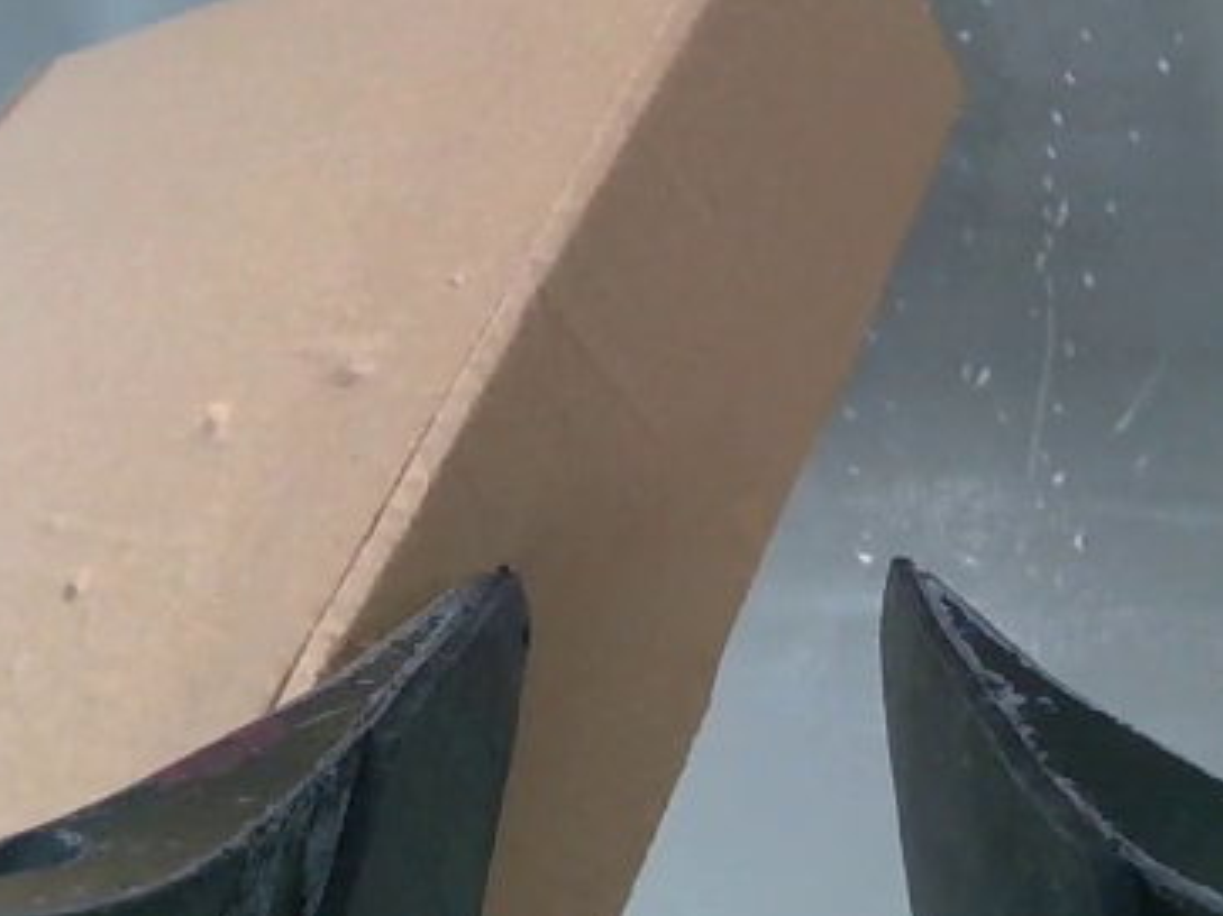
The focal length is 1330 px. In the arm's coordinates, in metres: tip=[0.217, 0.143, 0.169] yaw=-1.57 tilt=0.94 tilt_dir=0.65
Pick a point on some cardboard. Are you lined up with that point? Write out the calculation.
Cardboard: at (459, 250)
Going straight down, the gripper lands at: (1189, 414)
Gap right in the picture ≈ -0.046 m
Gap up in the picture ≈ 0.036 m
Picture right, in the arm's axes = (cos(yaw), sin(yaw)) = (cos(-1.57), sin(-1.57)) = (0.001, -1.000)
Picture up, in the arm's axes = (-sin(yaw), cos(yaw)) = (1.000, 0.001)
Move = gap right × picture right + gap up × picture up = -0.046 × (0.001, -1.000) + 0.036 × (1.000, 0.001) = (0.036, 0.046) m
Goal = tip + move = (0.217, 0.143) + (0.036, 0.046) = (0.253, 0.189) m
Distance to move = √(0.036² + 0.046²) = 0.058 m
Lined up (within 0.02 m)? 0.058 ≥ 0.02, so no
